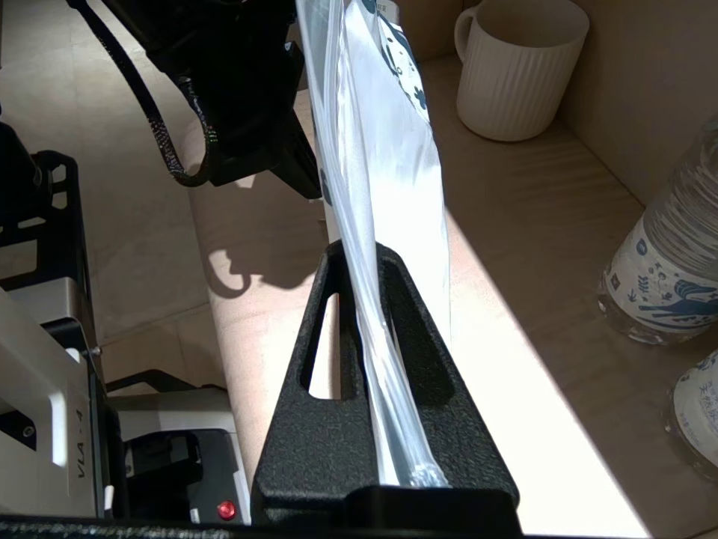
Work out how far the white ribbed mug at pixel [514, 68] is from the camera's viewpoint. Answer in a sentence.

The white ribbed mug at pixel [514, 68] sits 39.1 cm from the camera.

Work out how far the spot at [571, 453] is from the camera's viewpoint. Answer in a sentence.

The spot at [571, 453] sits 29.7 cm from the camera.

Work out how far the spot at [695, 459] is from the camera's viewpoint. Answer in a sentence.

The spot at [695, 459] sits 28.5 cm from the camera.

Work out how far the spot at [559, 142] is from the camera's viewpoint. Answer in a sentence.

The spot at [559, 142] sits 45.5 cm from the camera.

Work out how far the spot at [161, 277] is from the camera's viewpoint. Answer in a sentence.

The spot at [161, 277] sits 128.3 cm from the camera.

